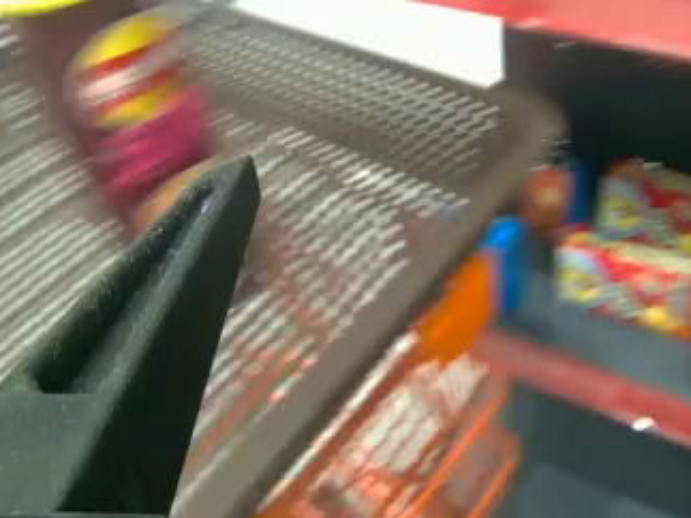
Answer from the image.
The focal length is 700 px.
The distance separating the point at [597, 379] and the basket at [369, 129] is roughly 35 cm.
The camera sees the basket at [369, 129] at a depth of 48 cm.
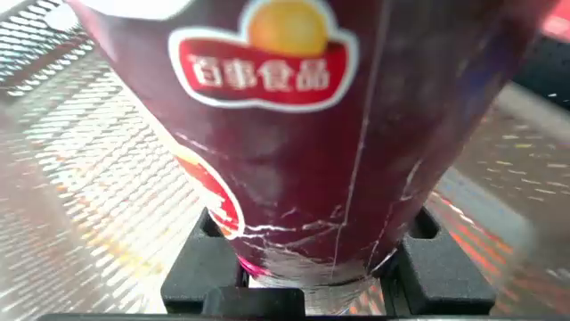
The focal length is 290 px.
The distance separating the point at [525, 222] and the point at [499, 127] is roughly 7 cm.
The camera sees the point at [43, 31] at a depth of 31 cm.
